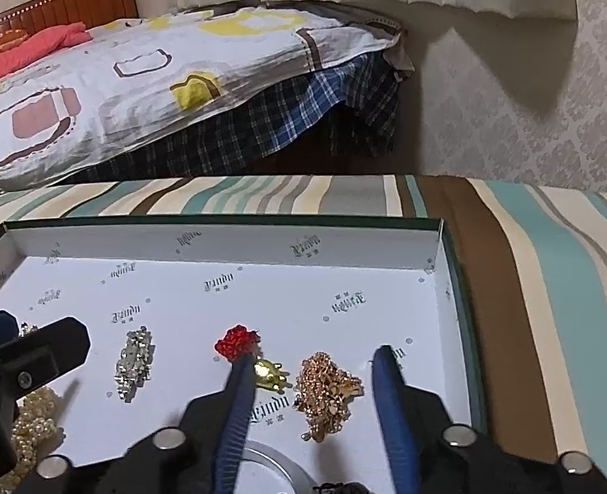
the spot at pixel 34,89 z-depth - 67.4 centimetres
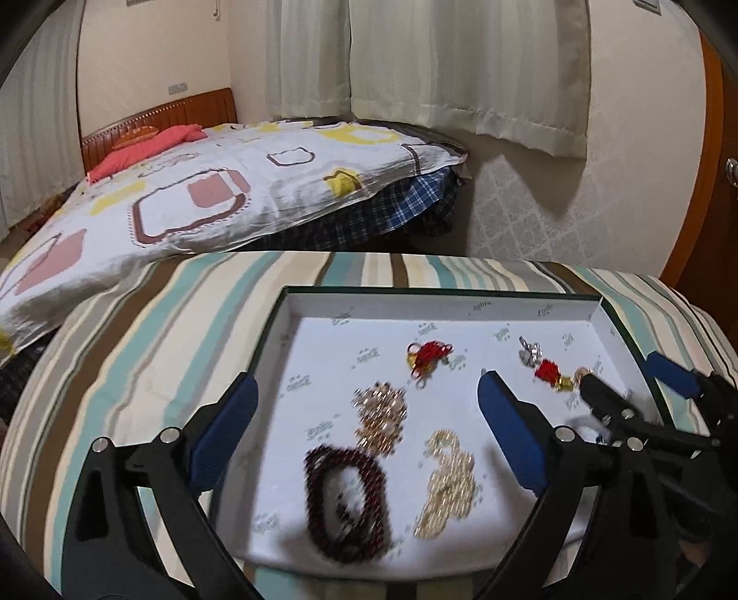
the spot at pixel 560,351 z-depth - 22.3 centimetres
